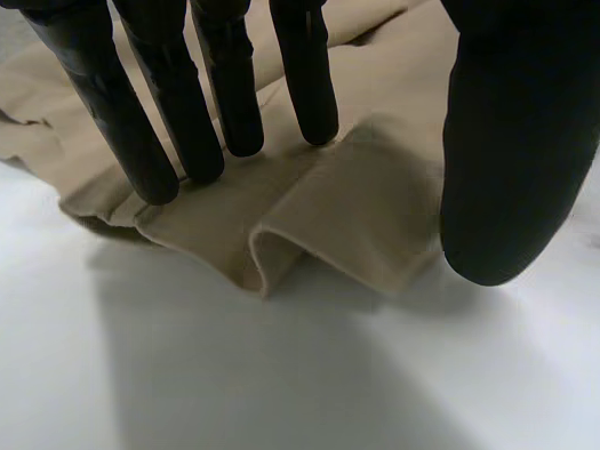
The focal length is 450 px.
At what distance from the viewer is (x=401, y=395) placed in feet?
0.333

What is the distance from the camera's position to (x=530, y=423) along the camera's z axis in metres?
0.092

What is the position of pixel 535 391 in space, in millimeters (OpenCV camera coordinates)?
(51, 36, 96)

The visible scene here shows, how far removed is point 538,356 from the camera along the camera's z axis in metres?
0.100

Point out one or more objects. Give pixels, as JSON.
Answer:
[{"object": "shorts", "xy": [356, 199]}]

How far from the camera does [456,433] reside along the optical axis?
0.094 m

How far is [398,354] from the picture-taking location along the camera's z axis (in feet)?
0.355

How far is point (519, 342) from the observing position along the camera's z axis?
0.104 meters

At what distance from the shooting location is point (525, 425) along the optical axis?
0.301ft

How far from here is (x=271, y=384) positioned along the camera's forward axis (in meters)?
0.109

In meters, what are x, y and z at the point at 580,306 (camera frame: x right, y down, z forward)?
(0.067, 0.020, 0.107)

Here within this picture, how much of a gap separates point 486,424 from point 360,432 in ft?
0.088

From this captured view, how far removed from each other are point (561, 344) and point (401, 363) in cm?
3.6
